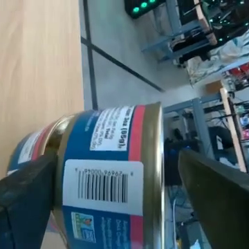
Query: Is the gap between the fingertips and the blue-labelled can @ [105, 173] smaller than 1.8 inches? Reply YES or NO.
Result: YES
